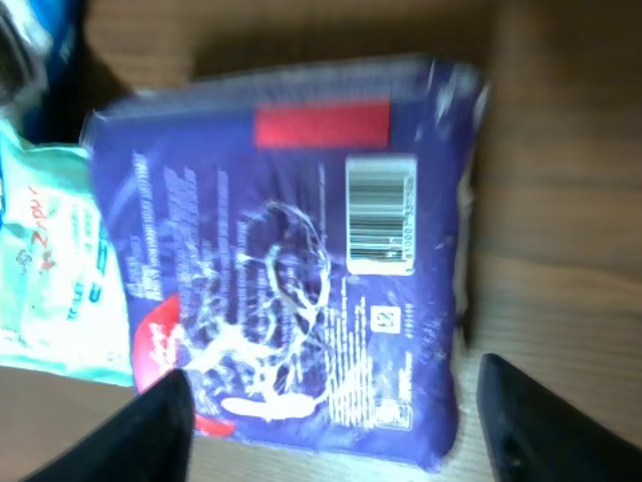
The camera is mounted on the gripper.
Wrist camera up/down from the tool axis toward the purple-pink pack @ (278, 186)	up
axial distance tip to the teal packet	3.5 inches
the purple-pink pack approach-axis distance ahead of gripper	1.9 inches
the teal packet left or right of hand	left
the purple-pink pack offset left or right of the jaws	0.5 inches left
